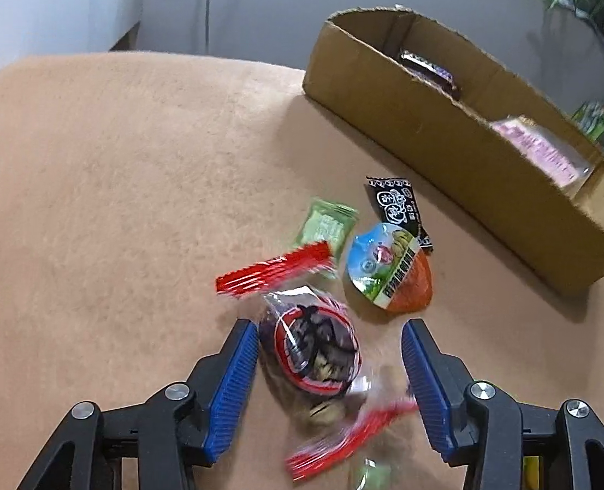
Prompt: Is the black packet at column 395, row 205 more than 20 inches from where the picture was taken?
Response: No

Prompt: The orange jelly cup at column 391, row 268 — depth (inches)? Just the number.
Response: 5.8

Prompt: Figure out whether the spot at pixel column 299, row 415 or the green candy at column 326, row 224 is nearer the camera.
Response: spot at pixel column 299, row 415

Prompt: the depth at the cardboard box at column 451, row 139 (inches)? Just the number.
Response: 6.8

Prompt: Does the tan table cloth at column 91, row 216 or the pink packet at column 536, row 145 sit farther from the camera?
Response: pink packet

